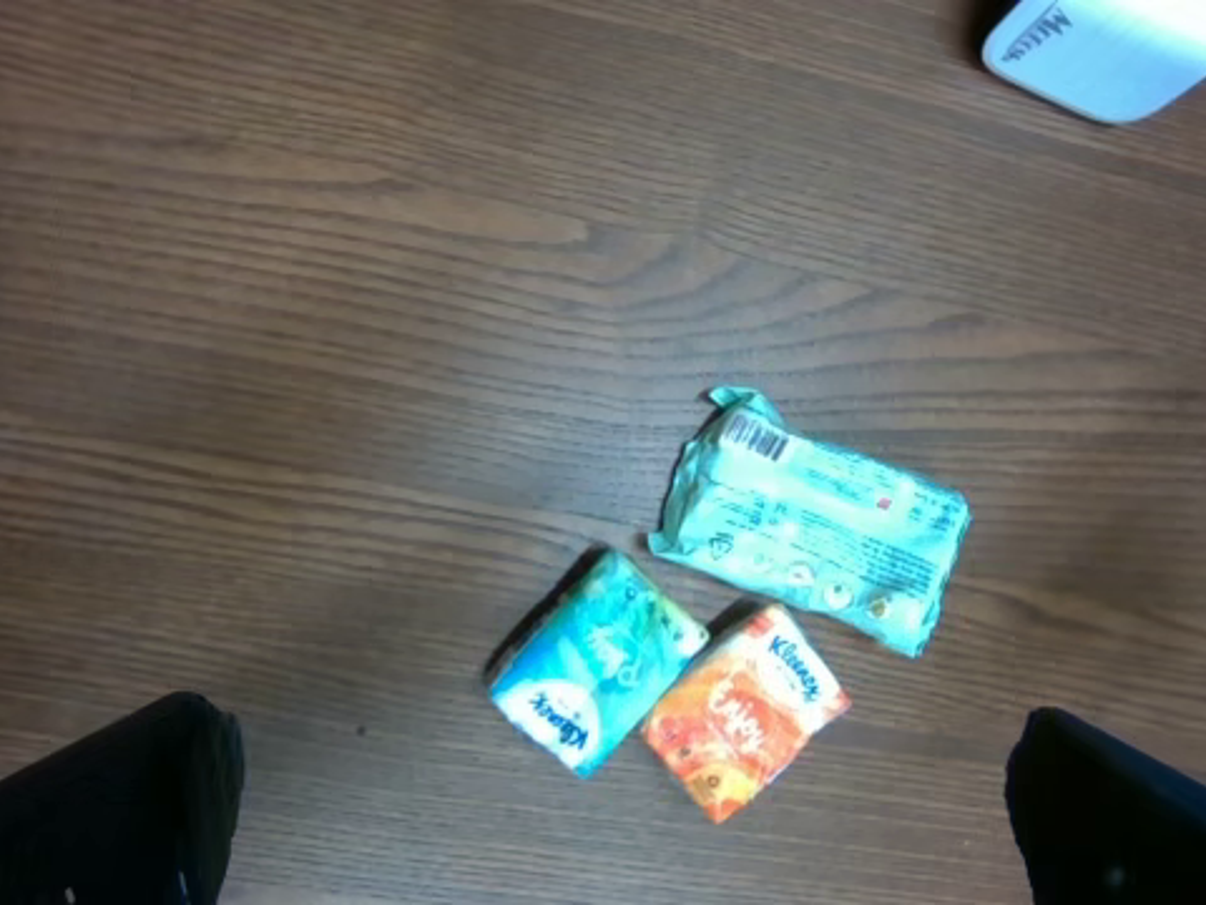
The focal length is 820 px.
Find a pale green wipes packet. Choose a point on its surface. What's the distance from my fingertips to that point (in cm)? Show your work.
Where the fingertips would meet: at (608, 743), depth ≈ 9.5 cm
Pale green wipes packet: at (800, 519), depth ≈ 32.9 cm
Forward = object depth - fingertip depth = 32.9 - 9.5 = 23.4 cm
Right of the fingertips ≈ 7.5 cm
Down from the fingertips ≈ -0.8 cm
Total distance = √(forward² + right² + down²) = √(23.4² + 7.5² + (-0.8)²) = 24.6 cm
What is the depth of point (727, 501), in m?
0.33
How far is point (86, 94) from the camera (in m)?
0.31
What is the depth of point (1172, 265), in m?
0.39
